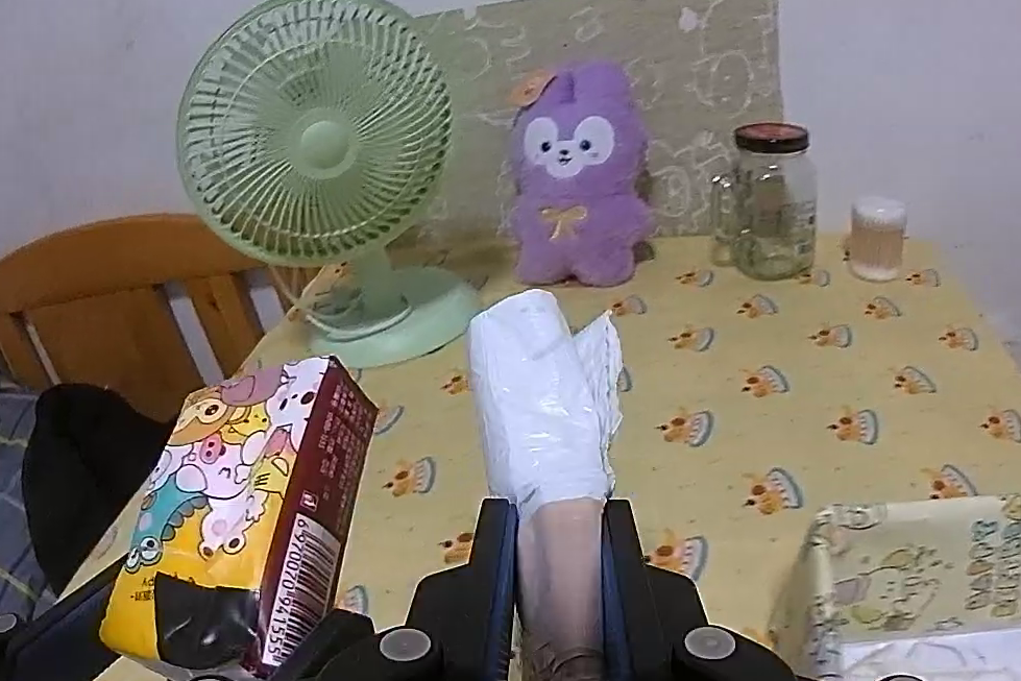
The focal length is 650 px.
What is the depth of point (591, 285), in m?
0.639
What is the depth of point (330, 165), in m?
0.428
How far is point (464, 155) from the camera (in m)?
0.705
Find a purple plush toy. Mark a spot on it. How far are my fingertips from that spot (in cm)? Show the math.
Where the fingertips would meet: pixel (557, 537), depth ≈ 12.9 cm
Purple plush toy: pixel (577, 142), depth ≈ 59.7 cm
Forward = object depth - fingertip depth = 59.7 - 12.9 = 46.8 cm
Right of the fingertips ≈ 2.3 cm
Down from the fingertips ≈ -24.7 cm
Distance = sqrt(forward^2 + right^2 + down^2) = sqrt(46.8^2 + 2.3^2 + (-24.7)^2) = 53.0 cm
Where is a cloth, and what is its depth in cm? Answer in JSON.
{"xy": [768, 400], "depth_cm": 44.8}
